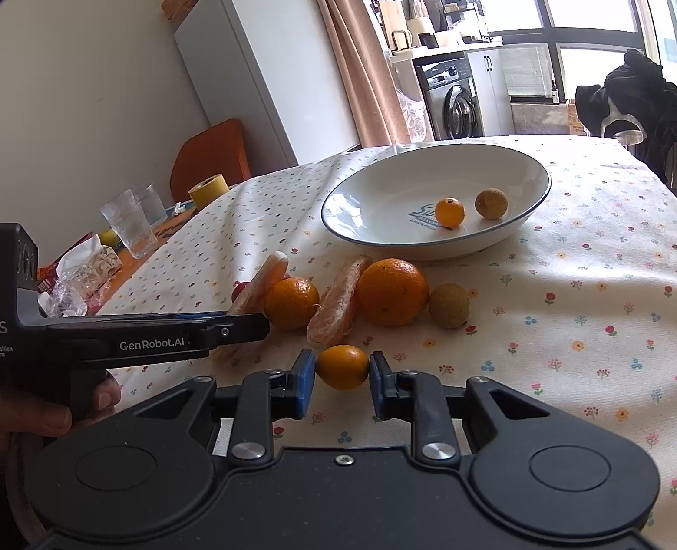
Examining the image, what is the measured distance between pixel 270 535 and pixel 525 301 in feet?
0.618

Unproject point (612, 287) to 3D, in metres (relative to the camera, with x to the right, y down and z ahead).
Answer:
(0.170, 0.007, 0.148)

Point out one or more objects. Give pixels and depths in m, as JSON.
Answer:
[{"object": "table", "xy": [596, 297], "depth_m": 0.150}, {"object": "longan", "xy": [449, 306], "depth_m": 0.176}]

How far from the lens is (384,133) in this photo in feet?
3.994

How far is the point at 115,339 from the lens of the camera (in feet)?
0.387

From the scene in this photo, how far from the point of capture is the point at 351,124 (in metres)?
1.198

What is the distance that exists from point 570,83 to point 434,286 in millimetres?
2790

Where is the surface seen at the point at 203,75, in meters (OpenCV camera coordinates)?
(-0.574, -0.845, 1.094)

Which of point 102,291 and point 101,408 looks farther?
point 102,291

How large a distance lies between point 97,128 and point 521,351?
153.2 cm

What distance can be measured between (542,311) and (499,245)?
2.98 inches

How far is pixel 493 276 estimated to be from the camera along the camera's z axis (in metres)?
0.200

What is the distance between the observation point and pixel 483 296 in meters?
0.192

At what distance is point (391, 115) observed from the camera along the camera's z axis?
1.234 metres

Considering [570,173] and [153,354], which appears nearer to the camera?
[153,354]

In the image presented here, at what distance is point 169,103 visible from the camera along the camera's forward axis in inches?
45.55

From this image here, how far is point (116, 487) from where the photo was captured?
0.123 feet

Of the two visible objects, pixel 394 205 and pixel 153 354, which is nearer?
pixel 153 354
